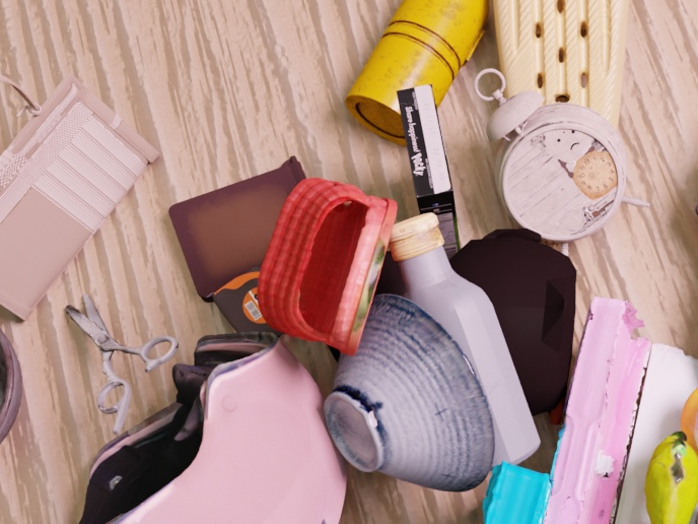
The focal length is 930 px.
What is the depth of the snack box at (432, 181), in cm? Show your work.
Opposite edges: (416, 86), (449, 257)
Actual span across the view ~ 13.0 cm
Span in the image = sqrt((449 - 416)**2 + (257 - 86)**2) = 174 px
Distance = focal length * actual span / span in the image = 930 * 13.0 / 174 = 69.5 cm
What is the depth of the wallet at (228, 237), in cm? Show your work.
Opposite edges: (173, 228), (305, 175)
Actual span across the view ~ 11.7 cm
Span in the image = sqrt((305 - 173)**2 + (228 - 175)**2) = 142 px
Distance = focal length * actual span / span in the image = 930 * 11.7 / 142 = 76.6 cm
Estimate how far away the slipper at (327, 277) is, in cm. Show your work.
Opposite edges: (349, 184), (298, 338)
Actual span across the view ~ 10.5 cm
Span in the image = sqrt((349 - 298)**2 + (338 - 184)**2) = 162 px
Distance = focal length * actual span / span in the image = 930 * 10.5 / 162 = 60.3 cm
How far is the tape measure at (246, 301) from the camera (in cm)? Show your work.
Opposite edges: (246, 272), (261, 332)
Actual span across the view ~ 4.9 cm
Span in the image = sqrt((261 - 246)**2 + (332 - 272)**2) = 62 px
Distance = focal length * actual span / span in the image = 930 * 4.9 / 62 = 73.5 cm
